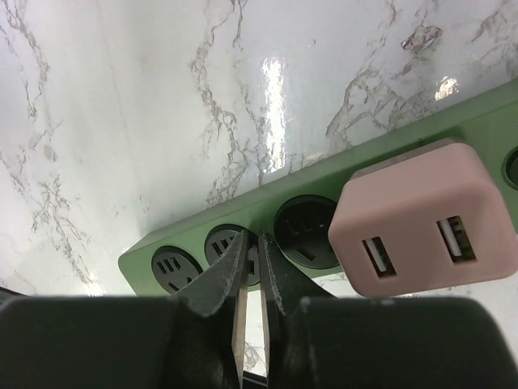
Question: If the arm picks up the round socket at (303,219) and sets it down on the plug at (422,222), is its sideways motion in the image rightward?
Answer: yes

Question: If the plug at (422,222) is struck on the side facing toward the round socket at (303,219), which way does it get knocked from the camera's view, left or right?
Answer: right

